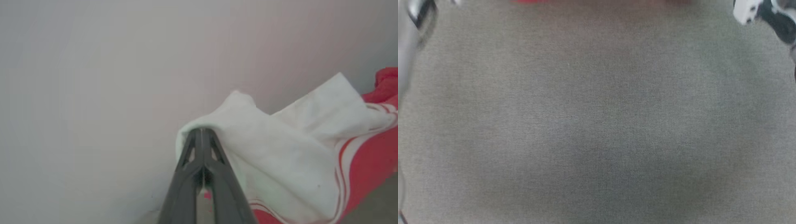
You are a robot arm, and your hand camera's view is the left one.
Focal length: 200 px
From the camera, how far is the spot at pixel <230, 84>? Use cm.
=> 34.4 centimeters
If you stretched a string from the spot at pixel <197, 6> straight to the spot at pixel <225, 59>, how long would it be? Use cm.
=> 9.1 centimeters
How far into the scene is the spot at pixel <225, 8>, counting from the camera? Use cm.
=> 28.8 centimeters
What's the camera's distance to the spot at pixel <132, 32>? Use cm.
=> 28.9 centimeters
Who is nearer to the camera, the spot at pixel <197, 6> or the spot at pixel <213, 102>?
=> the spot at pixel <197, 6>
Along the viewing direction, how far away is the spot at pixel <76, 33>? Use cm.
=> 28.1 centimeters
